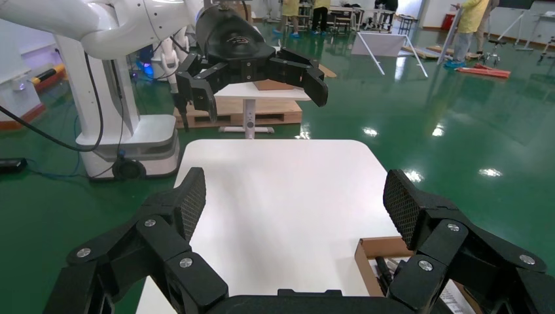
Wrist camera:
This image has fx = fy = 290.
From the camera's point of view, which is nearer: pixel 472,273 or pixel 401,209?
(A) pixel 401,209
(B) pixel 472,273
(B)
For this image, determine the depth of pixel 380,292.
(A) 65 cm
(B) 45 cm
(B)
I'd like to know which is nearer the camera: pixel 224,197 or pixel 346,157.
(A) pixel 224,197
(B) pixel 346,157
(A)
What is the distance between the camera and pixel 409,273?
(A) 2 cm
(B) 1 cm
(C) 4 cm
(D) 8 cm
(D)
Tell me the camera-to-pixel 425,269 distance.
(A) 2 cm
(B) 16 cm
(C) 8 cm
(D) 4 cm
(C)
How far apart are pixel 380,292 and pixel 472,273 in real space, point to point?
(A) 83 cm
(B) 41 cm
(B)
